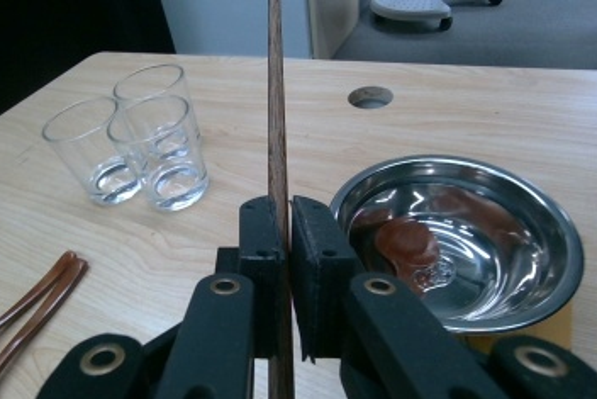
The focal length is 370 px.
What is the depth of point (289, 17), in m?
1.543
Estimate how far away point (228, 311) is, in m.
0.062
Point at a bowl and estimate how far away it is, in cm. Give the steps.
Position in the image: (501, 279)
Edges: (369, 166), (558, 308)
Size in pixels = √((558 - 369)² + (308 - 166)²) = 236 px
Real size ≈ 13.3 cm
Depth = focal length × real size / size in pixels = 370 × 13.3 / 236 = 20.9 cm
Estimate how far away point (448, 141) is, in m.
0.345
